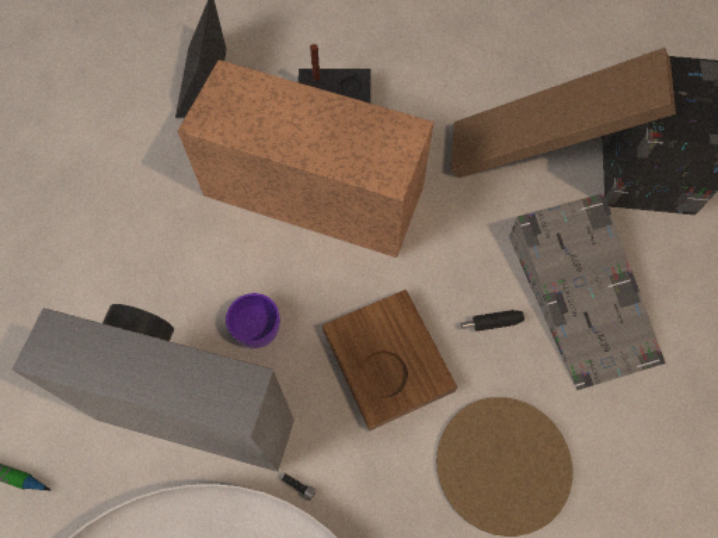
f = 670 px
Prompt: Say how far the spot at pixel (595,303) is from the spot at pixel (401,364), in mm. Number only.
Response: 154

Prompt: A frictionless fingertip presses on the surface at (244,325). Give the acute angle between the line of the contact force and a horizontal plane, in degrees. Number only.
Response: 90

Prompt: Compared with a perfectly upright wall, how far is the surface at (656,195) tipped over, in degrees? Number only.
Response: 0

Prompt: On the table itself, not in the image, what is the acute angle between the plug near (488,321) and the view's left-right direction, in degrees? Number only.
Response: 10

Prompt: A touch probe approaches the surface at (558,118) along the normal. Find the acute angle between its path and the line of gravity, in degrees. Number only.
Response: 38

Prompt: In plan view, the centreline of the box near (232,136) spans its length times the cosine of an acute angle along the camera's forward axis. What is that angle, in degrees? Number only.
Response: 70

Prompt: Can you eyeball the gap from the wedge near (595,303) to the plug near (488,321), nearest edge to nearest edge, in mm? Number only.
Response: 17

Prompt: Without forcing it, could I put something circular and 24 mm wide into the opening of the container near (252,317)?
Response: Yes.

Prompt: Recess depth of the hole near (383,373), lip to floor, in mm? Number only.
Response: 6

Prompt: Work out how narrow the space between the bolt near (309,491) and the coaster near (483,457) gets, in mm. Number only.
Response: 84

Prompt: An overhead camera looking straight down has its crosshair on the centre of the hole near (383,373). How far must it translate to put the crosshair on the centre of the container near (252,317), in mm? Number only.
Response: 105

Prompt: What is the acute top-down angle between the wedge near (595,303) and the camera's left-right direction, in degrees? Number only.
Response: 73

